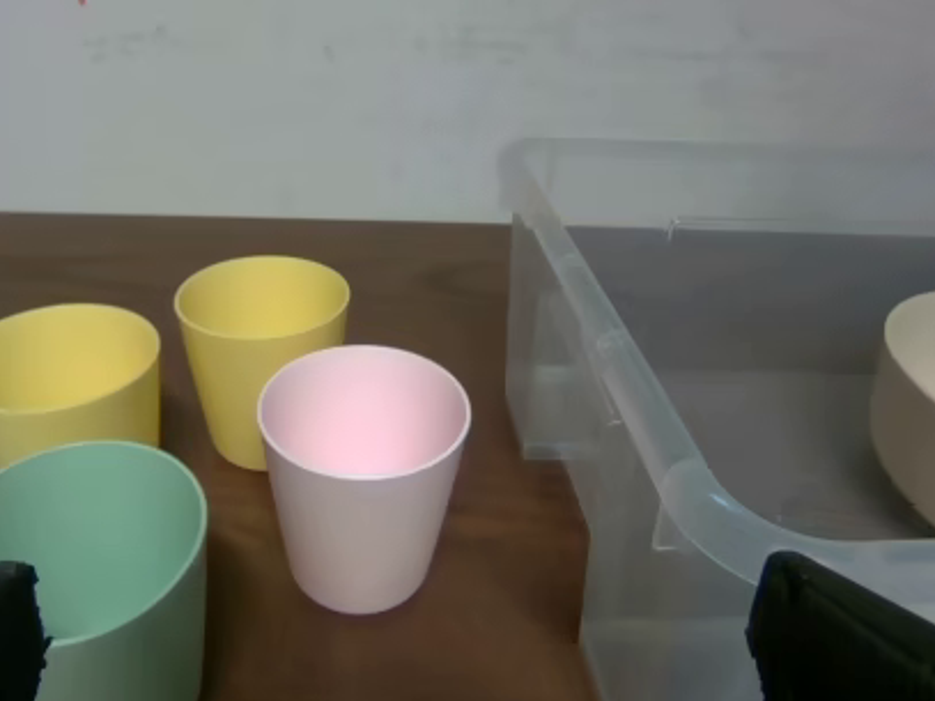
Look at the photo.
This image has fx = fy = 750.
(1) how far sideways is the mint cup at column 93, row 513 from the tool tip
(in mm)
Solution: 98 left
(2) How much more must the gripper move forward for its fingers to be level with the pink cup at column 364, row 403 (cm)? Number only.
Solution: 19.0
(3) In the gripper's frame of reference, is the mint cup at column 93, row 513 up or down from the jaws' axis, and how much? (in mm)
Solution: 94 down
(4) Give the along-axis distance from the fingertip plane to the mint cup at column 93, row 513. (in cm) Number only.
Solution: 12.9
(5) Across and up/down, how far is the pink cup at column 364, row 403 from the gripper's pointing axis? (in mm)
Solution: 7 left, 87 down
